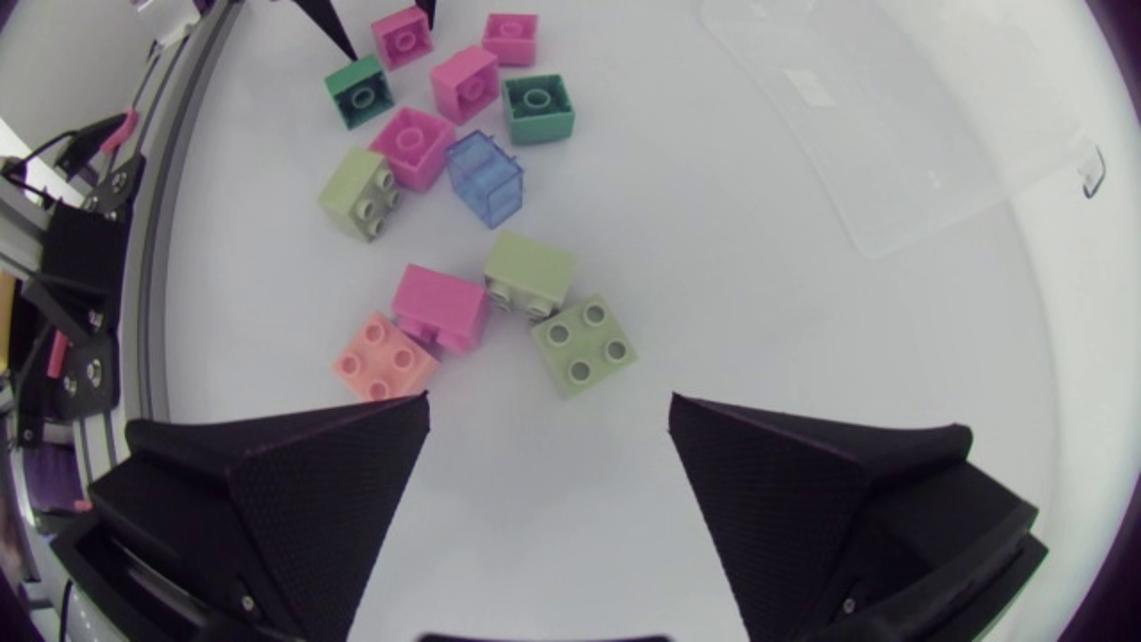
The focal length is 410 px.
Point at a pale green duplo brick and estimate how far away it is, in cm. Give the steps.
Position in the image: (580, 337)
Edge pixels: (548, 364), (619, 326)
Size in the image = √((619 − 548)² + (364 − 326)²) = 81 px
True size ≈ 3.1 cm
Depth = focal length × true size ÷ size in the image = 410 × 3.1 ÷ 81 = 15.7 cm
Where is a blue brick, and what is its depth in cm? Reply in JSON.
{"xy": [485, 172], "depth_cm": 16.0}
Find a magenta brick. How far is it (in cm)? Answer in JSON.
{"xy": [466, 77], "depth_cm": 17.5}
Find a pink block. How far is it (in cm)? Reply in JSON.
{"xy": [414, 139], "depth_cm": 17.8}
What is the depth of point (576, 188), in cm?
19.5
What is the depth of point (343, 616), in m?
0.05
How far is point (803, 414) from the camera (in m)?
0.17
